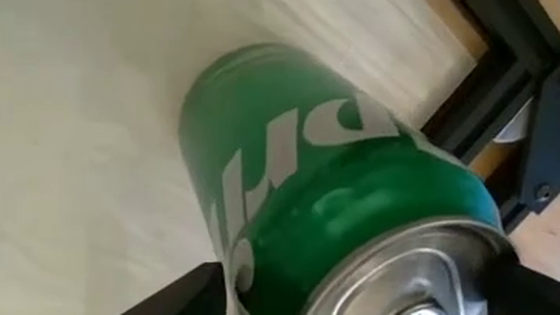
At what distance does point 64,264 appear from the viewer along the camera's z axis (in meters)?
0.207

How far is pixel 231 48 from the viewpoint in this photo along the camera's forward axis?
19.1cm

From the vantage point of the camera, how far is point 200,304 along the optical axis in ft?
0.278

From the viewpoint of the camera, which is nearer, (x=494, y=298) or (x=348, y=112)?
(x=494, y=298)

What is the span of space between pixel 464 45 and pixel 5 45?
0.175 meters

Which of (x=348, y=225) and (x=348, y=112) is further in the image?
(x=348, y=112)

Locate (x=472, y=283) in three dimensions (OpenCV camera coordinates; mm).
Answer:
(41, 27, 104)

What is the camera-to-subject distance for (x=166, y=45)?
18.4cm

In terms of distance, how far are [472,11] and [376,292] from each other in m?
0.150

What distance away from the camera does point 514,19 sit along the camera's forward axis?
20.1 cm

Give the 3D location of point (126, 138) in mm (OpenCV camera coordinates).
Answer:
(-58, -7, 194)

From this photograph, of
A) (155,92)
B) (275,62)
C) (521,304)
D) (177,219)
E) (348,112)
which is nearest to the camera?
(521,304)

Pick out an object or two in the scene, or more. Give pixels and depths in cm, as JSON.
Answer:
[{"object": "green can", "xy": [328, 259], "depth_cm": 9.4}]

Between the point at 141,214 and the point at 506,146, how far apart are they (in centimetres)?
16.9

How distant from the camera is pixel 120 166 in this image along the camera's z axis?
19.7cm

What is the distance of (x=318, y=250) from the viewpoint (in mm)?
95

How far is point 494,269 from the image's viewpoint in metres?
0.101

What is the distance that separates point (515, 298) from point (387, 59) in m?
0.136
